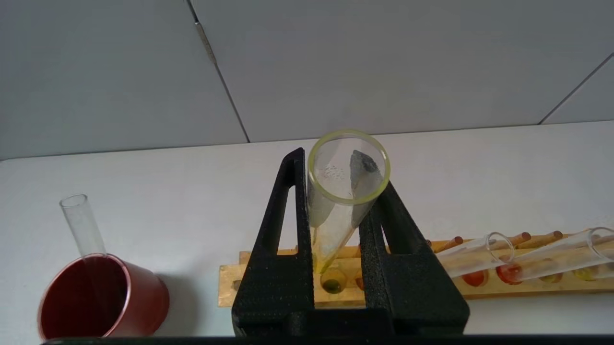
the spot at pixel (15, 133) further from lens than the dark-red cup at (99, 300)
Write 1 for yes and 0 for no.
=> 1
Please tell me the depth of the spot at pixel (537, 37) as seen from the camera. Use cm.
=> 30cm
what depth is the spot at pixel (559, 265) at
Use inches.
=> 10in
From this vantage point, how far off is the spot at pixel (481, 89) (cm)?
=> 36cm
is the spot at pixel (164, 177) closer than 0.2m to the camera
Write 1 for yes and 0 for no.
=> 0
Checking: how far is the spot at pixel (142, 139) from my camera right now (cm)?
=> 43cm
